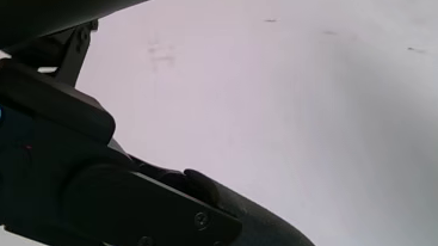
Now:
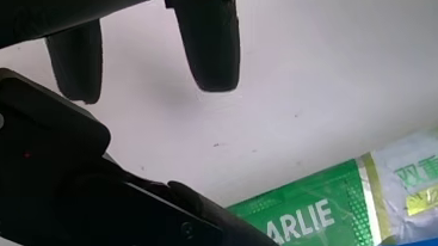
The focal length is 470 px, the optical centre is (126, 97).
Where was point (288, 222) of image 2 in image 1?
out of view
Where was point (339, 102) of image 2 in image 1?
out of view
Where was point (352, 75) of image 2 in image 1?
out of view
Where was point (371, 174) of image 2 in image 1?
out of view
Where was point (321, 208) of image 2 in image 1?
out of view
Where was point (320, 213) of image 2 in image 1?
out of view
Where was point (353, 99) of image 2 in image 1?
out of view
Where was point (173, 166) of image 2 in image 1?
out of view
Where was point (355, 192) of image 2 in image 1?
out of view
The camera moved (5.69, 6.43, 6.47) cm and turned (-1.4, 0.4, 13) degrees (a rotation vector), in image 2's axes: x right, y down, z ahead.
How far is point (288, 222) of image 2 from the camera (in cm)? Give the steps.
Match in image 1: out of view, so can't triangulate
Depth ~ 14.9 cm
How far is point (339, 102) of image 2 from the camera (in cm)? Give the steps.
Match in image 1: out of view, so can't triangulate
Depth ~ 20.3 cm
